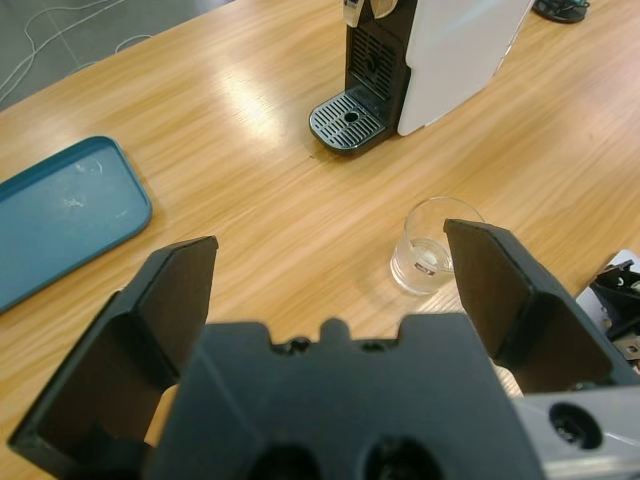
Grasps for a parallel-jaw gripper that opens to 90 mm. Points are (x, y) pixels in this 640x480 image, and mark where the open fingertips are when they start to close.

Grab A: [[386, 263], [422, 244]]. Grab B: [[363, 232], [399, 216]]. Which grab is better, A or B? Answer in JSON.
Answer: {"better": "A", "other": "slips"}

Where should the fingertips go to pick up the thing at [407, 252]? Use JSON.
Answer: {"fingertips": [[394, 283], [428, 250]]}

